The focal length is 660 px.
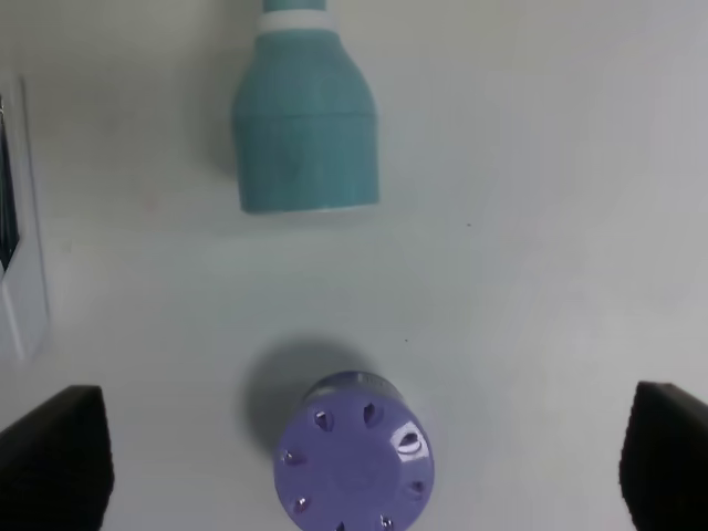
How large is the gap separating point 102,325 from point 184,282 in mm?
50

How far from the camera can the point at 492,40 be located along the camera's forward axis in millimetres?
344

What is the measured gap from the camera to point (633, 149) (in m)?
0.35

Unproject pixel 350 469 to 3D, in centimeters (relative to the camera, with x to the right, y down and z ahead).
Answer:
(-0.1, 9.3, 31.2)

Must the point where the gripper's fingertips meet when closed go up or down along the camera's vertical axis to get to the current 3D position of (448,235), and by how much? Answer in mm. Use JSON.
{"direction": "up", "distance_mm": 49}

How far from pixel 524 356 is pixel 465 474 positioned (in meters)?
0.07

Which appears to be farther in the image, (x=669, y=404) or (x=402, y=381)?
(x=402, y=381)

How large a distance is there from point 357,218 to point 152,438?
166mm

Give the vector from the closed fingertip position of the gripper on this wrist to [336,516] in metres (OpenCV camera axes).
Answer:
(-0.012, 0.085, 0.196)

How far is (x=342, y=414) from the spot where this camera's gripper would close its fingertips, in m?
0.19

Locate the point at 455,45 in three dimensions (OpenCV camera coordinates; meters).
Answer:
(0.053, -0.115, 0.344)

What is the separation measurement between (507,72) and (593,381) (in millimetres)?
171

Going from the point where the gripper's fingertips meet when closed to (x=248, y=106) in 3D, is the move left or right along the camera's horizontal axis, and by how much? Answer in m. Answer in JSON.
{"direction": "left", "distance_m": 0.046}

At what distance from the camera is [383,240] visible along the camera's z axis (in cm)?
35.6

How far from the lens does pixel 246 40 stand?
34.3 cm

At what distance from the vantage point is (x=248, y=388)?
14.40 inches

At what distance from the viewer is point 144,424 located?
36.8 centimetres

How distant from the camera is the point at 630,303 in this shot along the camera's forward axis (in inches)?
14.18

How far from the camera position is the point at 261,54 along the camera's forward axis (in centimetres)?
27.3

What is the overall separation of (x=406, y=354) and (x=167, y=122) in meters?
0.18

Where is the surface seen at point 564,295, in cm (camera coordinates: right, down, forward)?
(11.5, 1.4, 36.0)

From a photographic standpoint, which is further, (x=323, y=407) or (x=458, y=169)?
(x=458, y=169)

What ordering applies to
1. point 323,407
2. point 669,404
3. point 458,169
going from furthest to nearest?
1. point 458,169
2. point 323,407
3. point 669,404

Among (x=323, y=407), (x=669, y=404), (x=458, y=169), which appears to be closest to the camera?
(x=669, y=404)

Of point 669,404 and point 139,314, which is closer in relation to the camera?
point 669,404

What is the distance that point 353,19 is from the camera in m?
0.34

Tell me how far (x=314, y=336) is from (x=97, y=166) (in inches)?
5.70
